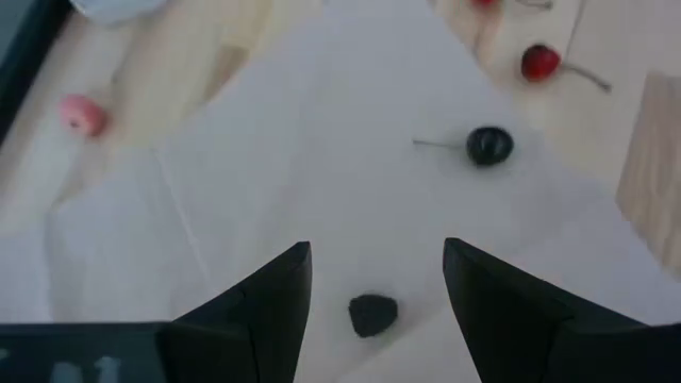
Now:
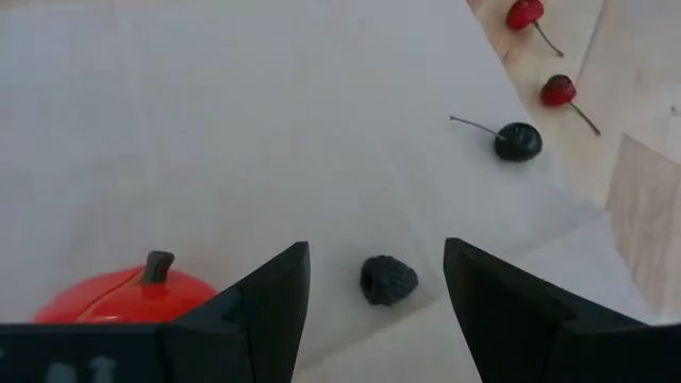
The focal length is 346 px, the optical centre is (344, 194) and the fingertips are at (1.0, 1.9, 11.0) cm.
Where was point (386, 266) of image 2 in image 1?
[368, 304]
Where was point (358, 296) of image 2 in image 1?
[348, 331]
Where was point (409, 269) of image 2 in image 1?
[390, 302]
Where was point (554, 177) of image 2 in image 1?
[547, 163]
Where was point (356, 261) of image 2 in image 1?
[345, 301]
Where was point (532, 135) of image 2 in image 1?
[497, 139]
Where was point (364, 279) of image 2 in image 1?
[351, 316]
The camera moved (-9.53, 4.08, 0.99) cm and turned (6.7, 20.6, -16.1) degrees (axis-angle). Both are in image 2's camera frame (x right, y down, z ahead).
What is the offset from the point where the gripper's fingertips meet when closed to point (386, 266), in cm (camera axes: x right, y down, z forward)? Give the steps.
Match in image 1: (368, 304)
Lens distortion: small
Corrected for the turn = (368, 304) rotated by (-6.7, -20.6, 16.1) degrees = (198, 342)
Shift in x = 198 - 386 = -188 px
Pixels from centre = 198 - 344 = -146 px
Depth = (focal length * move right - pixels from centre * move ahead) / shift = (346 * (-9.53) - (-146) * 0.99) / (-188) = (-3297.38 - (-144.54)) / (-188) = -3152.84 / (-188) = 16.8 cm
Right of the camera = (x - centre x) * depth / focal length = (386 - 344) * 16.8 / 346 = 2.0 cm
Down from the camera = (y - centre y) * depth / focal length = (266 - 194) * 16.8 / 346 = 3.5 cm
From the fingertips = (right, down, depth) - fingertips = (2.0, 3.5, 16.8) - (1.0, 1.9, 11.0) = (1.0, 1.6, 5.8) cm
Is that point where the fingertips would close? no
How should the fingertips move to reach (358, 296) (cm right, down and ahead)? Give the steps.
Match in image 1: (348, 331)
Lens distortion: small
Corrected for the turn = (348, 331) rotated by (-6.7, -20.6, 16.1) degrees = (164, 371)
Shift in x = 164 - 358 = -194 px
Pixels from centre = 164 - 344 = -180 px
Depth = (focal length * move right - pixels from centre * move ahead) / shift = (346 * (-9.53) - (-180) * 0.99) / (-194) = (-3297.38 - (-178.2)) / (-194) = -3119.18 / (-194) = 16.1 cm
Right of the camera = (x - centre x) * depth / focal length = (358 - 344) * 16.1 / 346 = 0.7 cm
Down from the camera = (y - centre y) * depth / focal length = (296 - 194) * 16.1 / 346 = 4.7 cm
From the fingertips = (right, down, depth) - fingertips = (0.7, 4.7, 16.1) - (1.0, 1.9, 11.0) = (-0.3, 2.8, 5.1) cm
Is that point where the fingertips would close? no
